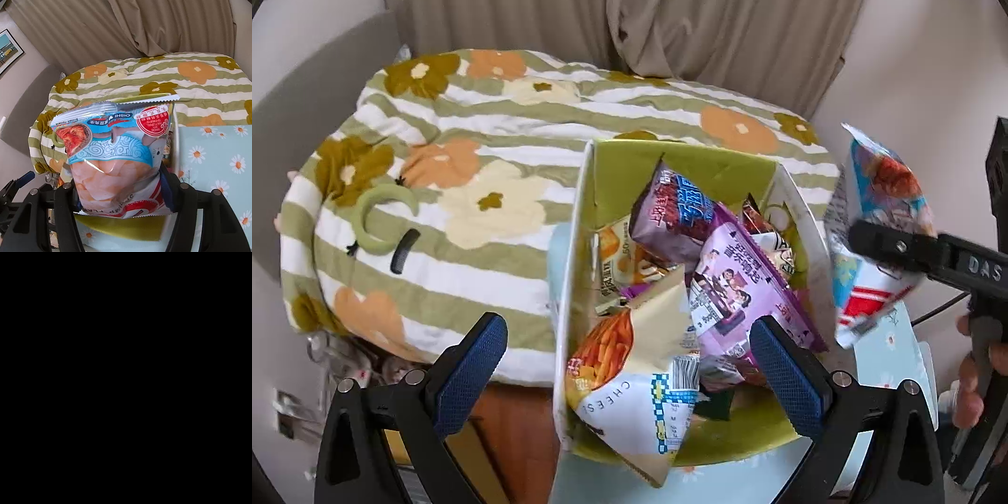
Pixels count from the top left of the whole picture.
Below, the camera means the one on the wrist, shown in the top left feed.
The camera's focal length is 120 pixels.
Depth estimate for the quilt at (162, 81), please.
757 millimetres

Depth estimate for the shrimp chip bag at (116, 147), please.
71 millimetres

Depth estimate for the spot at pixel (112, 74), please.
974 millimetres

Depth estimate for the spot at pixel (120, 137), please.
73 millimetres

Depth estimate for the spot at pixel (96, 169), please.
69 millimetres

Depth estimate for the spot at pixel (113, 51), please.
1168 millimetres

